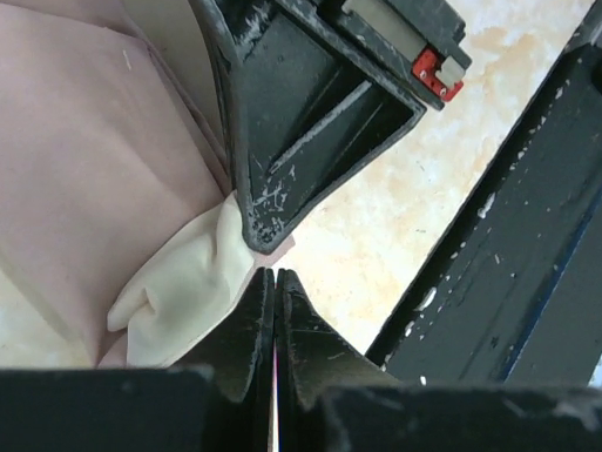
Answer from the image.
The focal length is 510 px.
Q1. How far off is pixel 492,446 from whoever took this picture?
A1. About 3.2 centimetres.

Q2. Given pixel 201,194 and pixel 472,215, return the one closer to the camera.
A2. Pixel 201,194, I think.

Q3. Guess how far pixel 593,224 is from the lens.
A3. Depth: 30.9 centimetres.

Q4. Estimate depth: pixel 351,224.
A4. 23.8 centimetres or so.

